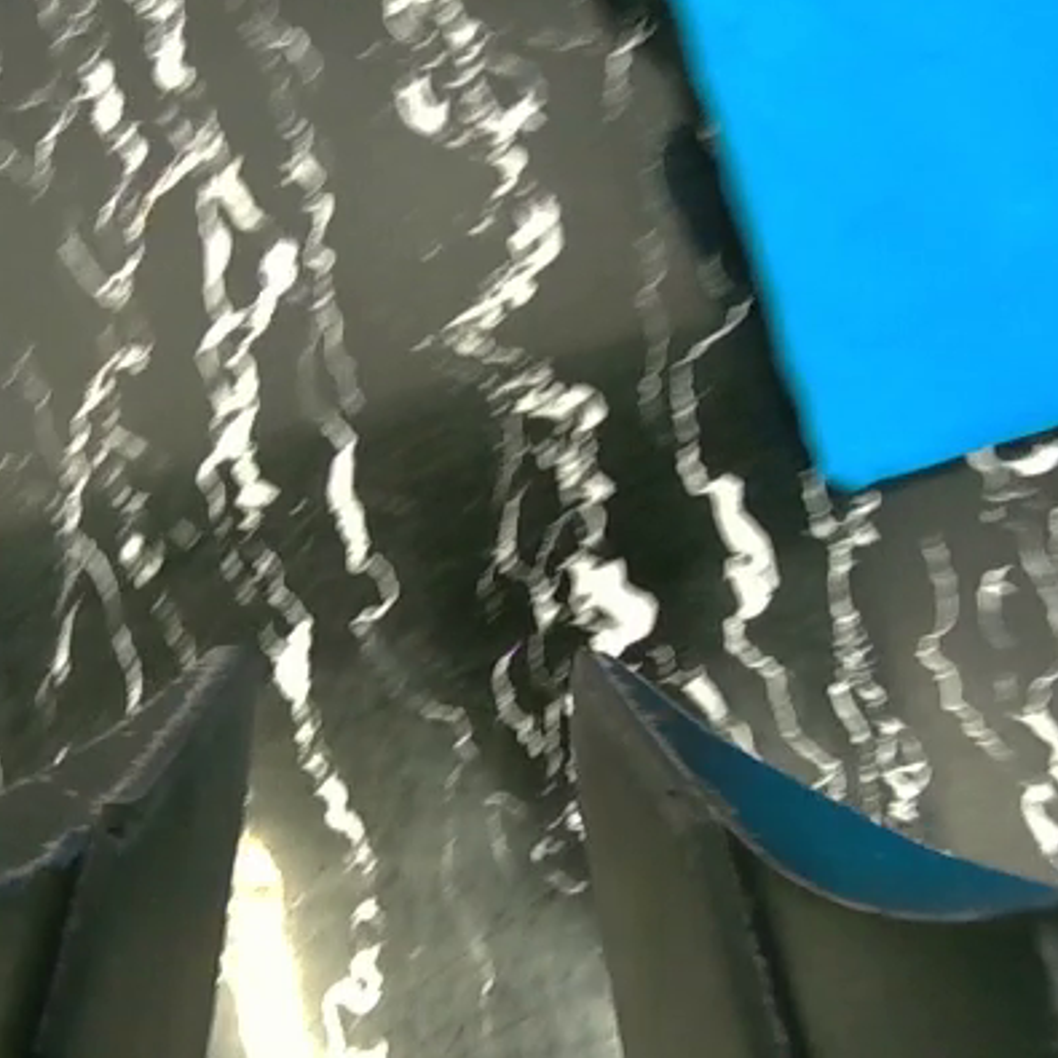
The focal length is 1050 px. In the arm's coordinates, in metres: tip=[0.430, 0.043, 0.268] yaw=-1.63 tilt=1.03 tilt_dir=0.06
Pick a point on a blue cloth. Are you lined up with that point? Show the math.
Blue cloth: pixel (984, 92)
Where the gripper would land if lowered vertically: (549, 688)
Error right in the picture ≈ 0.144 m
Error up in the picture ≈ 0.178 m
Picture right, in the arm's axes = (cos(yaw), sin(yaw)) = (cos(-1.63), sin(-1.63)) = (-0.059, -0.998)
Picture up, in the arm's axes = (-sin(yaw), cos(yaw)) = (0.998, -0.059)
Move = error right * picture right + error up * picture up = 0.144 * (-0.059, -0.998) + 0.178 * (0.998, -0.059) = (0.169, -0.154) m
Target = tip + move = (0.430, 0.043) + (0.169, -0.154) = (0.599, -0.111) m
Distance to move = sqrt(0.169^2 + (-0.154)^2) = 0.229 m
Lined up (within 0.02 m)? 0.229 >= 0.02, so no
